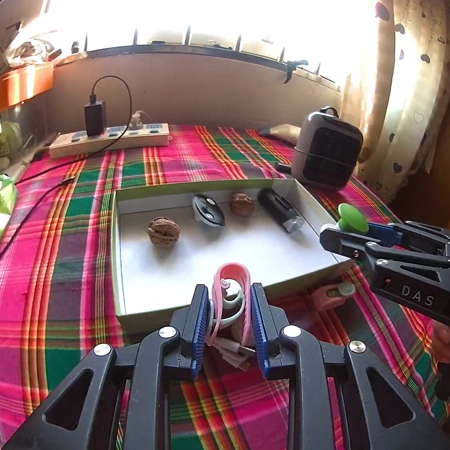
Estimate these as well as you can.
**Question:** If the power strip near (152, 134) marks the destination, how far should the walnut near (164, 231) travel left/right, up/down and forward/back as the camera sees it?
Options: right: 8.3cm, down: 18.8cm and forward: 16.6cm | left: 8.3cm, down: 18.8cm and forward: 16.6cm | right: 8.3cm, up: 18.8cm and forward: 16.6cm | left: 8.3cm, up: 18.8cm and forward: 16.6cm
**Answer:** left: 8.3cm, up: 18.8cm and forward: 16.6cm

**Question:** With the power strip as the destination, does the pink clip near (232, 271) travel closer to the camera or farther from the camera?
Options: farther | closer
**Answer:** farther

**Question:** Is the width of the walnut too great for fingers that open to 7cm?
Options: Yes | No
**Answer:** No

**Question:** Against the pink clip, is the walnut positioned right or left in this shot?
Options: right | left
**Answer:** left

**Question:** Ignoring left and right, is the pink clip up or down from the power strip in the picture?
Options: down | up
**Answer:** down

